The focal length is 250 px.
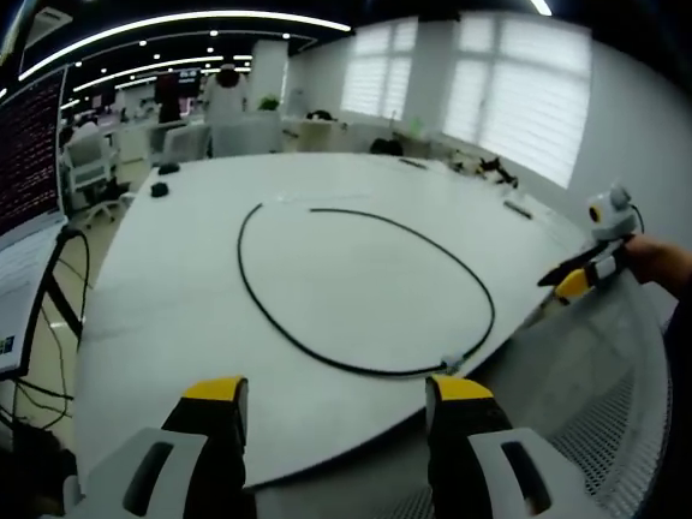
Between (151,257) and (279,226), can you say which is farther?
(279,226)

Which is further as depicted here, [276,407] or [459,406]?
[276,407]

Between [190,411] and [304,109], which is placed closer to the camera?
[190,411]

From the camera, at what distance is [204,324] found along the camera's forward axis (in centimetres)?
29.2

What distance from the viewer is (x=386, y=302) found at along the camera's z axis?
0.386 m

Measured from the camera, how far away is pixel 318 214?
1.983 ft

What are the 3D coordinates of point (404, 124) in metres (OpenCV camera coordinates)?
(0.779, -1.776, 2.949)

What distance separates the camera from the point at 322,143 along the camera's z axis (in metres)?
3.351

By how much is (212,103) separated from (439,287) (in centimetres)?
275.0

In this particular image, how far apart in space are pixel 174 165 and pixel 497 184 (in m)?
1.811

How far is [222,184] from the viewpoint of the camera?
2.339 ft

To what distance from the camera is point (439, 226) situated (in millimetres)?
661

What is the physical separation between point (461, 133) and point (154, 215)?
111.78 inches

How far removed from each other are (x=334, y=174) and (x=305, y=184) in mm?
177

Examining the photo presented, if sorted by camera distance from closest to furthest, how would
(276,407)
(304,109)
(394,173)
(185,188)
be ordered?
(276,407) < (185,188) < (394,173) < (304,109)

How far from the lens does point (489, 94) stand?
1.901m

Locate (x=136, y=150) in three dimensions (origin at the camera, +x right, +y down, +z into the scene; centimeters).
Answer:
(-380.0, -203.9, 314.3)

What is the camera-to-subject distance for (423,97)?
2579 millimetres

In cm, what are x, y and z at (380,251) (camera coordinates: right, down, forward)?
(6.8, -1.6, 50.4)

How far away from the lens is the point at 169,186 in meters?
0.673

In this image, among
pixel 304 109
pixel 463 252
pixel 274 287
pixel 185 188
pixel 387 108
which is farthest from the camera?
pixel 304 109

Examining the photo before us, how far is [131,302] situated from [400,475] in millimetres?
428

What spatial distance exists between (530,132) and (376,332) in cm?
256.4
